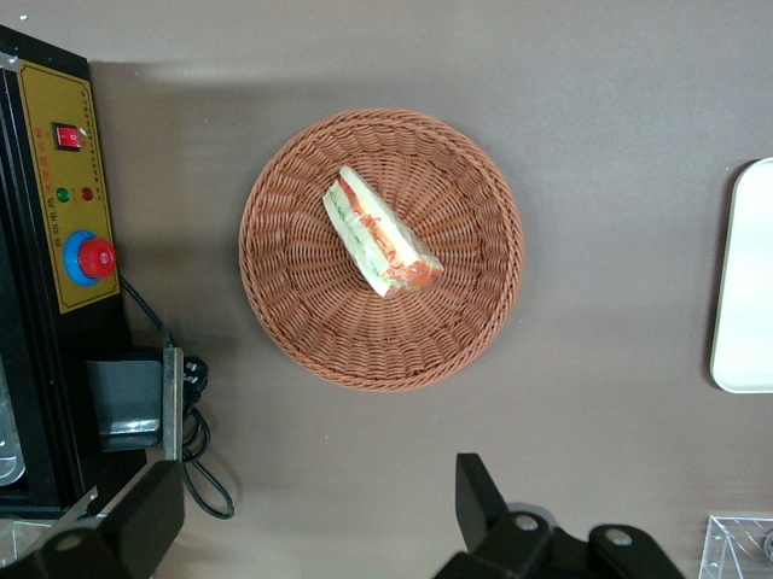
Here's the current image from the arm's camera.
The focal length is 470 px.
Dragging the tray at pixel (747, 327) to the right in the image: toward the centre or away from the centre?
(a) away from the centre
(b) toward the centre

a

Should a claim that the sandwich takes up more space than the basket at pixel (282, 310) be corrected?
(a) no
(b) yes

b

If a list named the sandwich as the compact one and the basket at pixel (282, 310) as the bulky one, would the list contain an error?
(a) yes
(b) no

b

